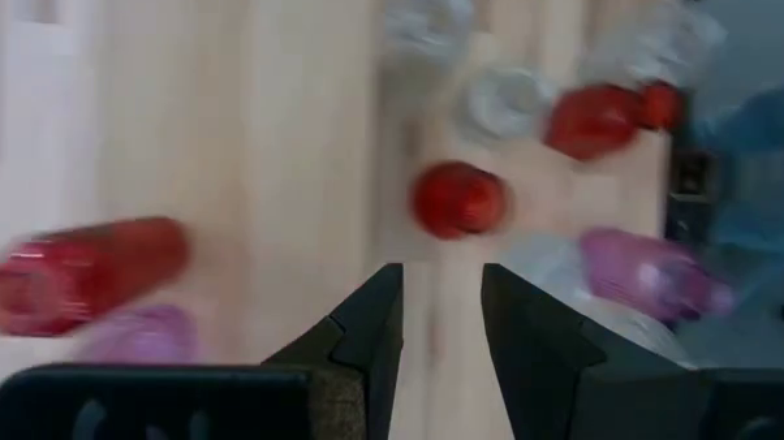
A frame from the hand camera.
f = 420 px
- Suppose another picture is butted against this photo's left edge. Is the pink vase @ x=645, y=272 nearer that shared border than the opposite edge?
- no
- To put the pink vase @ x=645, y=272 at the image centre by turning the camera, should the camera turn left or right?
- right
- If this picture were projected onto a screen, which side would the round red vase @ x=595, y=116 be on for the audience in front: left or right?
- right
